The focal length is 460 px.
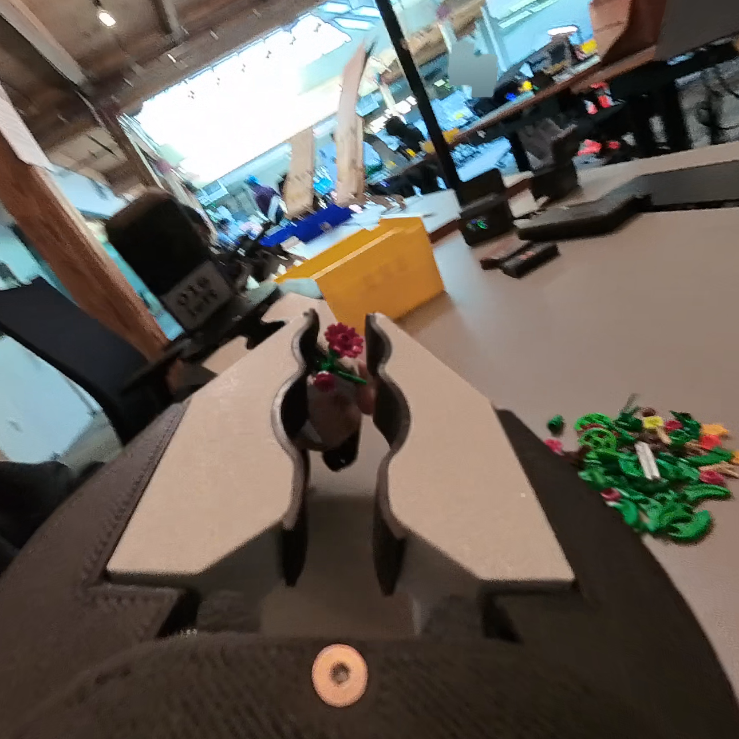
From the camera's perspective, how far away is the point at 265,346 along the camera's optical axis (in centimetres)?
11.2

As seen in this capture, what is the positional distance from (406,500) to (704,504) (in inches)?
7.53

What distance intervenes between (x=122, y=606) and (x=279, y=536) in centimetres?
2.2

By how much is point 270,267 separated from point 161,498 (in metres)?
1.360

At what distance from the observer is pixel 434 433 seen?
89mm

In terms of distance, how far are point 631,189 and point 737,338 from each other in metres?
0.405

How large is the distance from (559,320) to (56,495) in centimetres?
45.1

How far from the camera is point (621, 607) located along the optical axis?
0.063m

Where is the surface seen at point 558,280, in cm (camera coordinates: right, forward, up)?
(18.6, 47.1, 9.0)

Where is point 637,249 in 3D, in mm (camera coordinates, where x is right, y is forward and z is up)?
(249, 447, 114)

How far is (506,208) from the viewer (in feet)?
2.273

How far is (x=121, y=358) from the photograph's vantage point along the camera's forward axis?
1373 millimetres

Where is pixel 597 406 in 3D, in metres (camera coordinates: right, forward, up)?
(0.136, 0.288, -0.022)

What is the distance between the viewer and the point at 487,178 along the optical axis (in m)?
0.717

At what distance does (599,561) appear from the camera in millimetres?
69

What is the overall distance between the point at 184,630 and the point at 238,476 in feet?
0.077

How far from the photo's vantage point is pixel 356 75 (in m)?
1.322

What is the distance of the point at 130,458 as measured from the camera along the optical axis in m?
0.080
